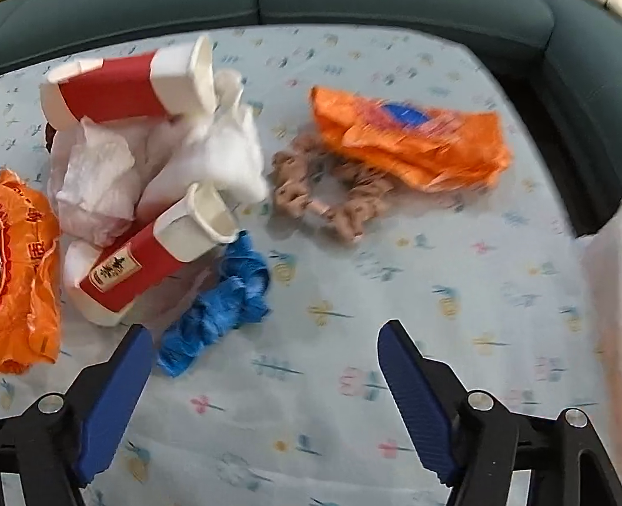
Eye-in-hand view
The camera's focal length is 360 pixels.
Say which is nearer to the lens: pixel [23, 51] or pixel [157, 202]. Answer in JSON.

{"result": "pixel [157, 202]"}

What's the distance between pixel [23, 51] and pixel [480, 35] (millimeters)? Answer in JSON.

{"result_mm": 1055}

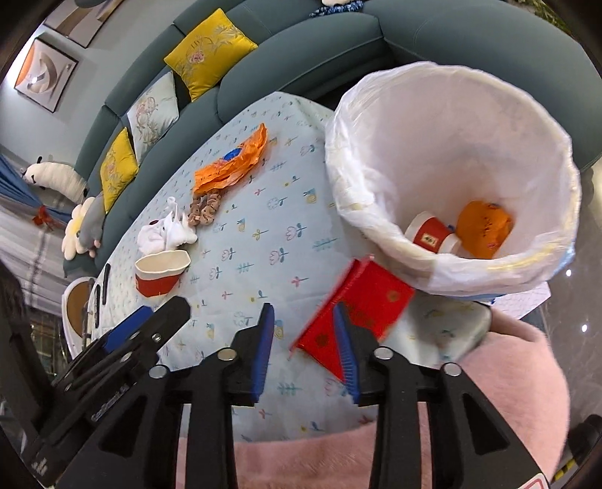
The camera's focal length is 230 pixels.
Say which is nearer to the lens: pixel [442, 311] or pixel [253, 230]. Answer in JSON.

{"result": "pixel [442, 311]"}

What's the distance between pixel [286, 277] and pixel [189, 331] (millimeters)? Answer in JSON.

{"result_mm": 165}

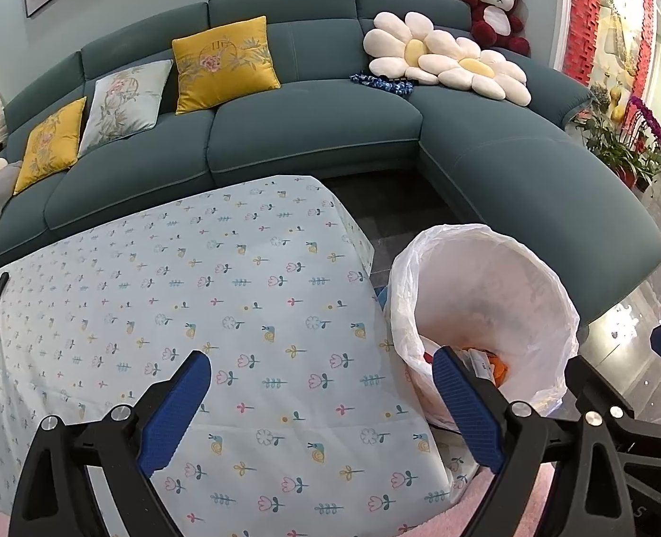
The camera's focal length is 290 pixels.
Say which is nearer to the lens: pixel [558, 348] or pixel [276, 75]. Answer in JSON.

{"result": "pixel [558, 348]"}

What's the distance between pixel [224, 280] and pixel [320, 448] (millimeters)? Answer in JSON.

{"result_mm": 234}

